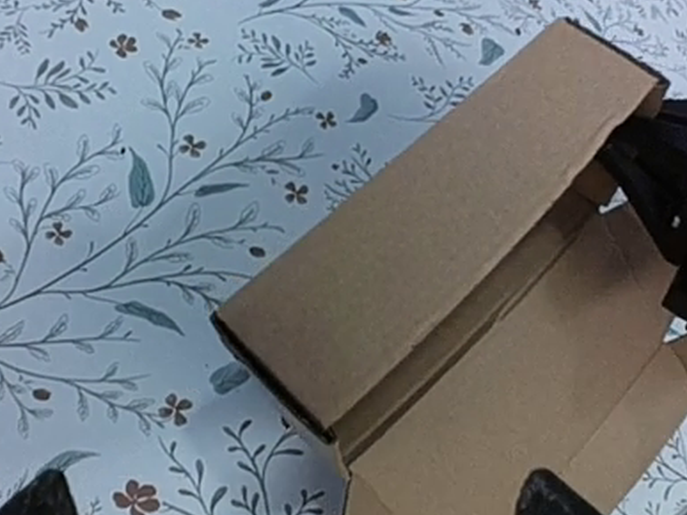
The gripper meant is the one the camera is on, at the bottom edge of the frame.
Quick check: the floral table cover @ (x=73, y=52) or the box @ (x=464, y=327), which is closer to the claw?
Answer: The box
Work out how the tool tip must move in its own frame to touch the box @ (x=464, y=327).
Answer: 71 mm to the right, 65 mm down and 137 mm forward
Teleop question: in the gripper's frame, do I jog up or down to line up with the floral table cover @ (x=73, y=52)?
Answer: Up
